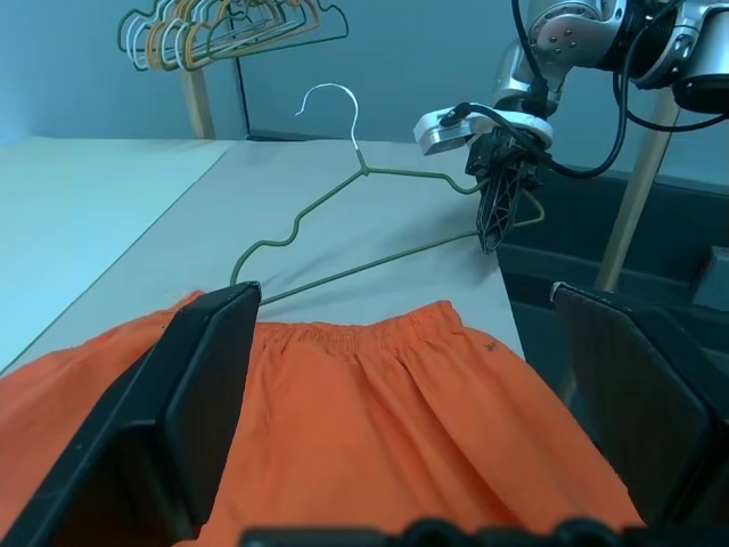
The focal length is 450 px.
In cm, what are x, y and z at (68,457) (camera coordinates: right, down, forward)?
(-3.8, 2.4, 5.7)

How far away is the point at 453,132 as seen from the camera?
1.310 feet

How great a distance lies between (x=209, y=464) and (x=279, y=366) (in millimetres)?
223

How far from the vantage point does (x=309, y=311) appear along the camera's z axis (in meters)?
0.38

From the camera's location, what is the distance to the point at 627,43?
36.2 centimetres

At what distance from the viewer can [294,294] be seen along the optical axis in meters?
0.40

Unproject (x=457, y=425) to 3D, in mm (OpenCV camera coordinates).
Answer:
(53, 82, 246)

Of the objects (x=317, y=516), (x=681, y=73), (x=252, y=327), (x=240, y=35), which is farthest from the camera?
(x=240, y=35)

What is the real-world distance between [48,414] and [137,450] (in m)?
0.24

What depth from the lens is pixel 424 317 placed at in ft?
1.08

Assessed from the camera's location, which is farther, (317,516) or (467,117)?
(467,117)

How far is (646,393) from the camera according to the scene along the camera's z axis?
7.1 centimetres

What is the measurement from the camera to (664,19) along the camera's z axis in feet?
1.15

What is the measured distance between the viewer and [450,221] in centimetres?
50.2

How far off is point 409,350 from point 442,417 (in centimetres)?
6.4

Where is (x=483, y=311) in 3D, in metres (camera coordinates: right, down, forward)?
(0.101, 0.030, 0.371)

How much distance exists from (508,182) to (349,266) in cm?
16.5

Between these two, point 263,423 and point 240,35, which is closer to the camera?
point 263,423

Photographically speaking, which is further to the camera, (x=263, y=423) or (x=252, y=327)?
(x=263, y=423)

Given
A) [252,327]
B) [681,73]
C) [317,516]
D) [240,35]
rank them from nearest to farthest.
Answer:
[252,327] → [317,516] → [681,73] → [240,35]

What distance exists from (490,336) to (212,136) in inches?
26.98

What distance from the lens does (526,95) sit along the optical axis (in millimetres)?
396

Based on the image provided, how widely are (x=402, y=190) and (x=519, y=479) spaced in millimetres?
404
